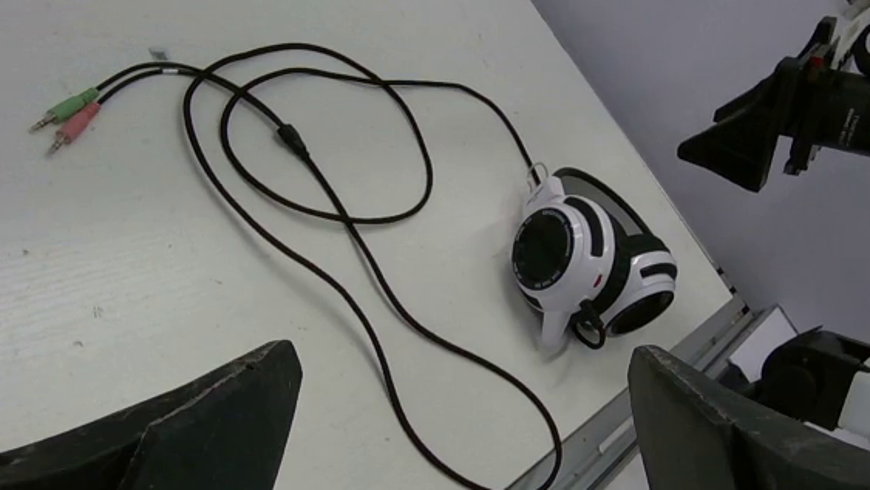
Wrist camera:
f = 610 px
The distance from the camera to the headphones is 45.5 centimeters.
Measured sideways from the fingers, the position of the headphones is 9.1 centimeters to the right.
